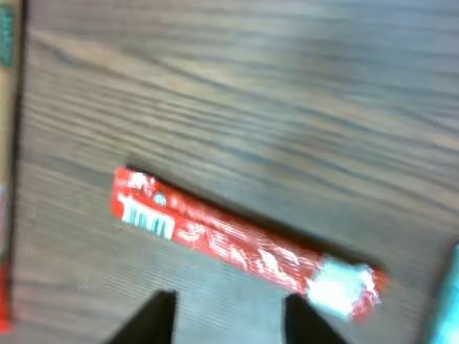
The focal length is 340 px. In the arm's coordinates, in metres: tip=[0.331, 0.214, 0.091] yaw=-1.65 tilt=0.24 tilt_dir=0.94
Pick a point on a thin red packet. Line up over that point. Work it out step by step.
Thin red packet: pixel (341, 286)
Where the gripper would land: (268, 198)
Error right in the image ≈ 0.042 m
Error up in the image ≈ -0.045 m
Image right, in the arm's axes = (cos(yaw), sin(yaw)) = (cos(-1.65), sin(-1.65)) = (-0.079, -0.997)
Image up, in the arm's axes = (-sin(yaw), cos(yaw)) = (0.997, -0.079)
Move = error right × image right + error up × image up = 0.042 × (-0.079, -0.997) + (-0.045) × (0.997, -0.079) = (-0.048, -0.038) m
New position = tip + move = (0.331, 0.214) + (-0.048, -0.038) = (0.283, 0.176) m
Length of the move = √((-0.048)² + (-0.038)²) = 0.061 m
Lined up to begin with (within 0.02 m)? 0.061 ≥ 0.02, so no
